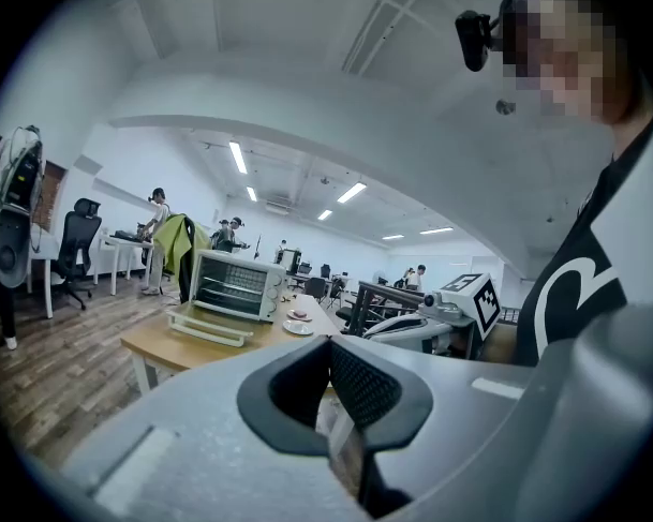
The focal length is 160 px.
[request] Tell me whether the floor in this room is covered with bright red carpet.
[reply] No, the floor has a wood-plank look.
[request] Could you check if the oven @ x=234, y=286 is closer to the camera than 1300 mm? (Y/N)
[reply] Y.
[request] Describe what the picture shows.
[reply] A fisheye view past a grey gripper with black jaws shows a white toaster oven and small dishes on a wooden table, a person with a blurred face close by on the right, and several people, desks and chairs farther back in a bright white room.
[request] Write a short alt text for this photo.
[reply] A wide-angle gripper-camera view of a toaster oven on a wooden table in a large white-walled room with people working in the background.
